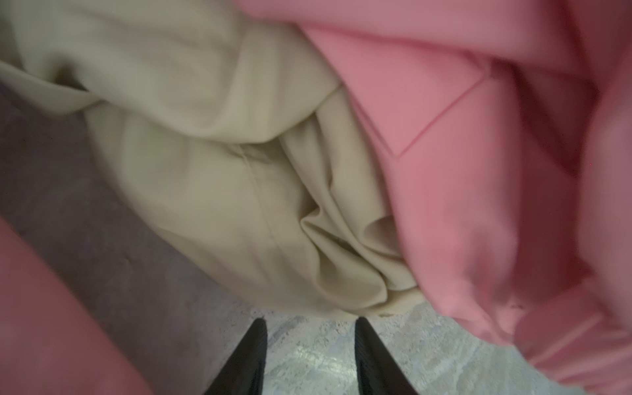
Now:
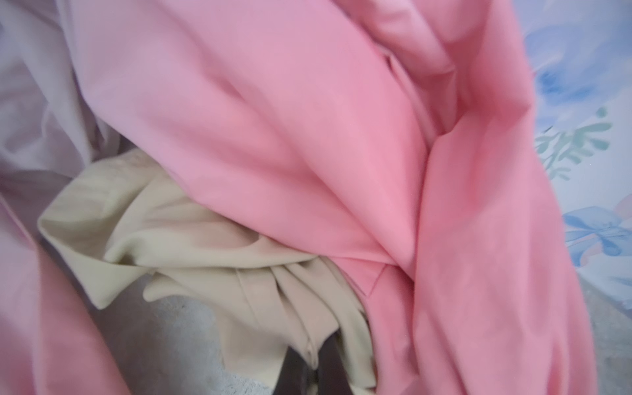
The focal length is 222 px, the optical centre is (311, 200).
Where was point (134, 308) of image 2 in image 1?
[68, 162]
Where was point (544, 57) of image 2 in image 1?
out of view
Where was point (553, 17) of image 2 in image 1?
out of view
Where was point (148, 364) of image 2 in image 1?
[107, 247]
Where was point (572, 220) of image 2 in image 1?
out of view
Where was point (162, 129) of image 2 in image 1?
out of view
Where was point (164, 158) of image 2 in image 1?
out of view
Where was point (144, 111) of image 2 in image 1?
out of view
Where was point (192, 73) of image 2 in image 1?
out of view
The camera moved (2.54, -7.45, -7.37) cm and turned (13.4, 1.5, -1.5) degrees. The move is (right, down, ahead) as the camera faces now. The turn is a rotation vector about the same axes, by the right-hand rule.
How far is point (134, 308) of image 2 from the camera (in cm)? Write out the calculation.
Match in image 1: (68, 162)
Lens distortion: small, but non-square pixels can throw off triangulation
Estimated depth ≈ 17.2 cm
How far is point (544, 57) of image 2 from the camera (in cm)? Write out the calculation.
Match in image 1: out of view, so can't triangulate
Estimated depth ≈ 21.4 cm
